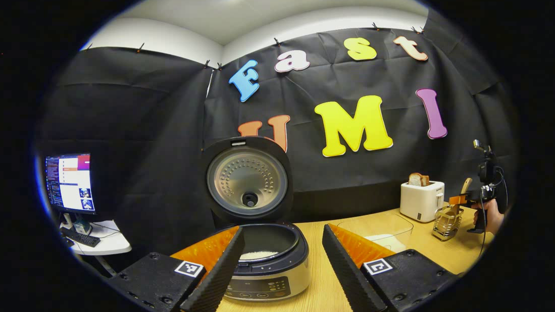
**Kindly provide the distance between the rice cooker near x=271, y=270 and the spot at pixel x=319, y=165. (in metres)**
About 0.597 metres

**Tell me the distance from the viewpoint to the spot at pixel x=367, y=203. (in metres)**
About 0.627 metres

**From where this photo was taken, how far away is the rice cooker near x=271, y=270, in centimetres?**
About 17.1 centimetres

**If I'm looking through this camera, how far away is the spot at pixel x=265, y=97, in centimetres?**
About 90.8 centimetres

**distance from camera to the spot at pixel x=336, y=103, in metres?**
About 0.696 metres

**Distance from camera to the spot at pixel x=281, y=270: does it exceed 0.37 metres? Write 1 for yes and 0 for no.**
0

